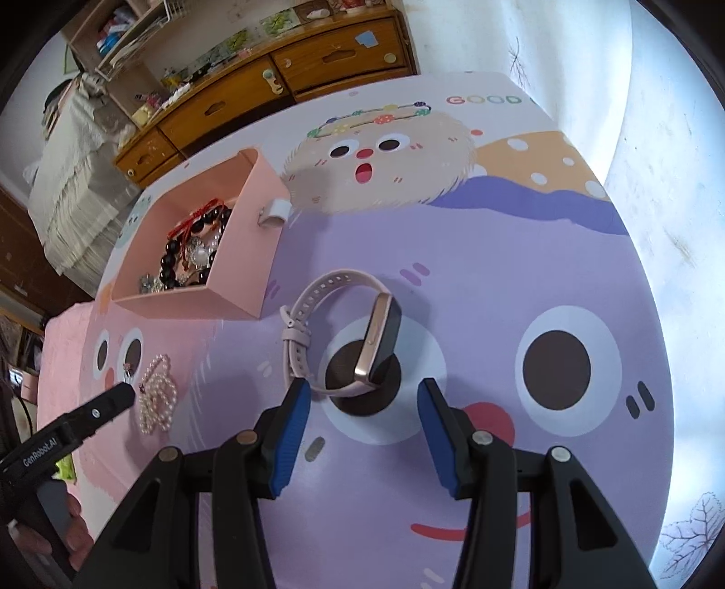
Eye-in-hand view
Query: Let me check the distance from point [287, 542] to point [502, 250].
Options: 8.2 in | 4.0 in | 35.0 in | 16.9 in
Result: 8.2 in
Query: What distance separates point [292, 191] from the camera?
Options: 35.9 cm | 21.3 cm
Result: 21.3 cm
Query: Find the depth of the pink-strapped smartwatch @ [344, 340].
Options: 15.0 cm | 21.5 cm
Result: 15.0 cm
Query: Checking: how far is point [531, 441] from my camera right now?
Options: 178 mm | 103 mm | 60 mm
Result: 103 mm
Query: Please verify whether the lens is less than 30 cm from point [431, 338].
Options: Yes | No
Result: Yes
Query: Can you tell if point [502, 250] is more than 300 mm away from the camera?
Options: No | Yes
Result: No
